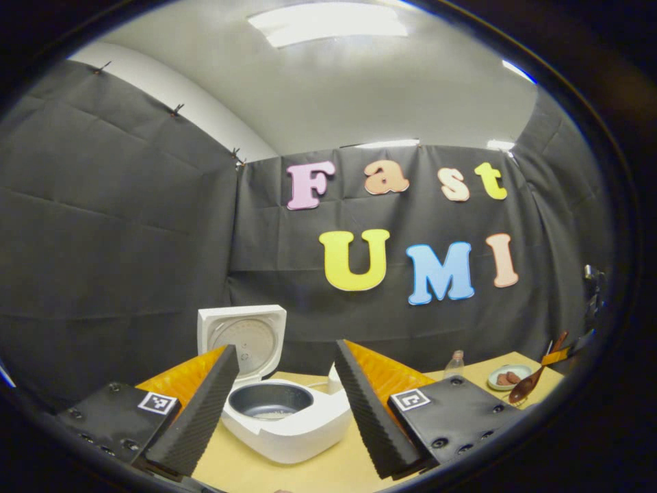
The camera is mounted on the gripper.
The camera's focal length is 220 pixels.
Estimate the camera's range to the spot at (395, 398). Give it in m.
0.069 m.

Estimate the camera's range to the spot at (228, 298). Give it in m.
1.056 m.

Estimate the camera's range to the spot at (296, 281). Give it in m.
1.031 m.

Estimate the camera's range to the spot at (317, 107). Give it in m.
2.136 m.

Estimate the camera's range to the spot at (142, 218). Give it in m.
0.611 m.

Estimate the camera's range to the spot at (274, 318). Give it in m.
0.515 m.

